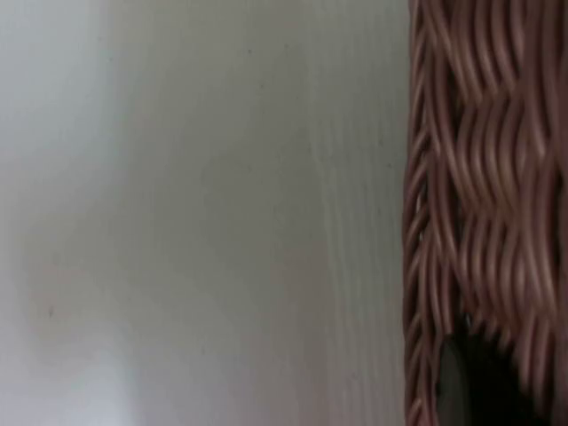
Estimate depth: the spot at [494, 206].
about 4.0 in
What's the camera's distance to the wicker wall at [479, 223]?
about 4.2 in
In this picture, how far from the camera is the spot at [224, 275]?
about 5.7 in
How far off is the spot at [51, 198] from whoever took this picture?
about 4.7 in
